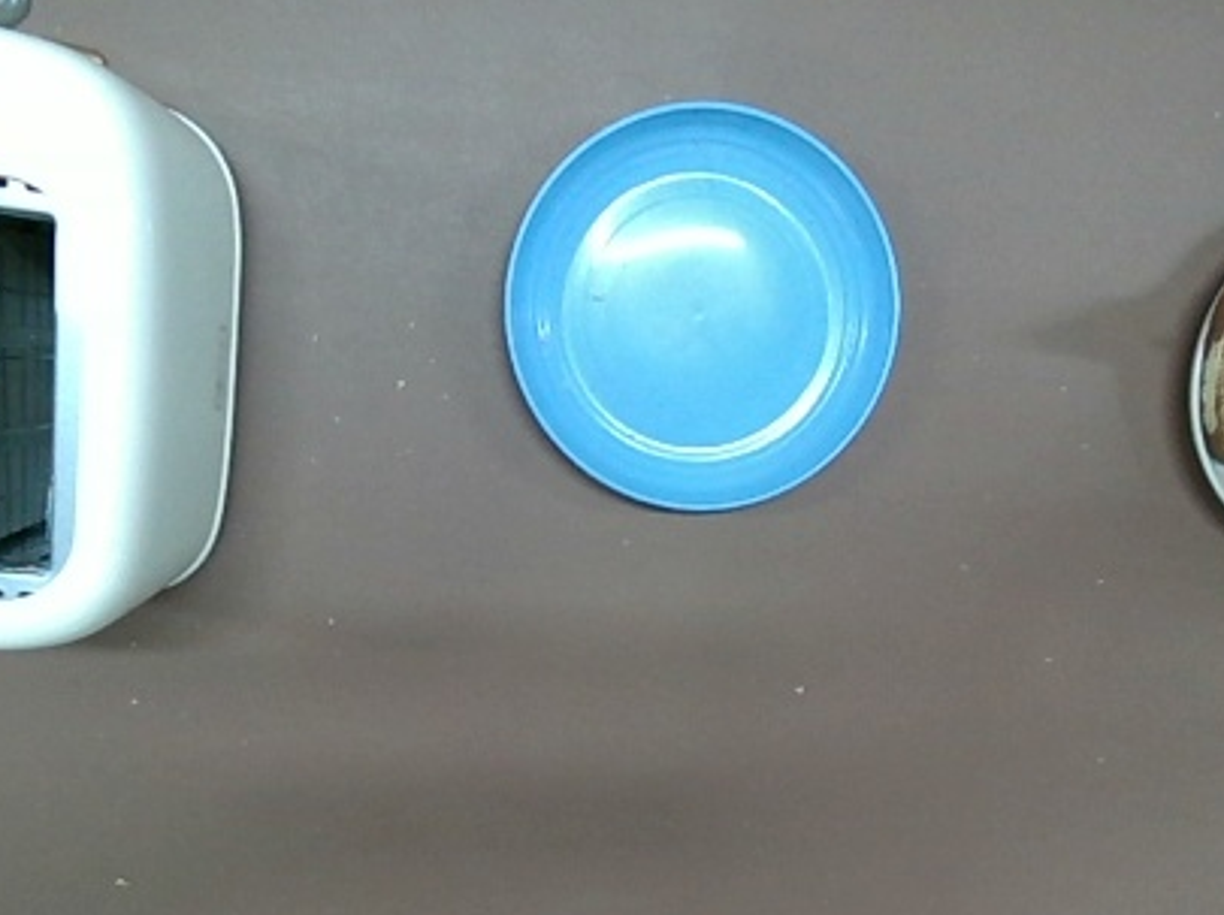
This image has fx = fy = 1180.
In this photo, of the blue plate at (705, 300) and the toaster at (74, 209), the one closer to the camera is the toaster.
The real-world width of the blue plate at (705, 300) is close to 19.9 centimeters.
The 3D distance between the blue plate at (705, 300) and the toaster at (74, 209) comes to 29.9 centimeters.
